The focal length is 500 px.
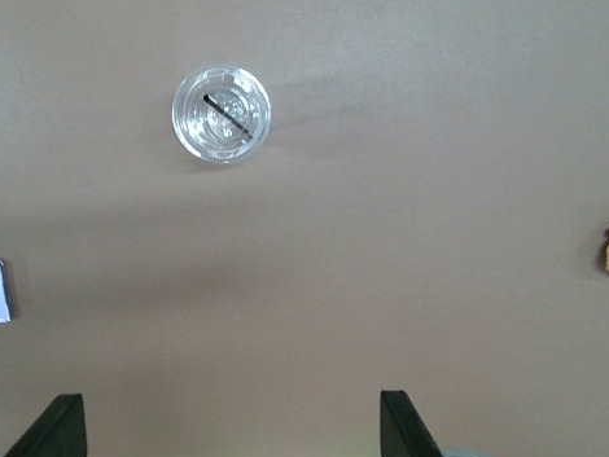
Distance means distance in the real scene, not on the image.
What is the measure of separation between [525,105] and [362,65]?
0.695 ft

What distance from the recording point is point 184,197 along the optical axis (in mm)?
645

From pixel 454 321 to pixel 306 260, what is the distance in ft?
0.722

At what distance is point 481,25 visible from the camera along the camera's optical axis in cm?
62.1

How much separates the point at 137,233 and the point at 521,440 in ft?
2.026

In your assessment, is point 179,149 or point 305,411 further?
point 305,411

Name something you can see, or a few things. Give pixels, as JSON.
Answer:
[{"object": "clear glass", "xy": [223, 114]}]

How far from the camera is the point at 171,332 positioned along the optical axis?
26.93 inches

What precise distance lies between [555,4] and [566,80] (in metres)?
0.093

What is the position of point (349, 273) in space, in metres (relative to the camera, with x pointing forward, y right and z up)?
(0.680, 0.058, -0.060)

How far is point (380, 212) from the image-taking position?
0.665 meters

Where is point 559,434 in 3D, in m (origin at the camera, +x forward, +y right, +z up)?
(0.748, 0.363, -0.295)

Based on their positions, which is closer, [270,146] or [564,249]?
[270,146]

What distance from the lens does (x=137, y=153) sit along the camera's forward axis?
24.78 inches

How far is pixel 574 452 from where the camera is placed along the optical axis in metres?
0.755

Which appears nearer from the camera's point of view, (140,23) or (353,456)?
(140,23)

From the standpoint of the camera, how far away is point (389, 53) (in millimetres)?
622

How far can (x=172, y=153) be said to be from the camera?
632mm
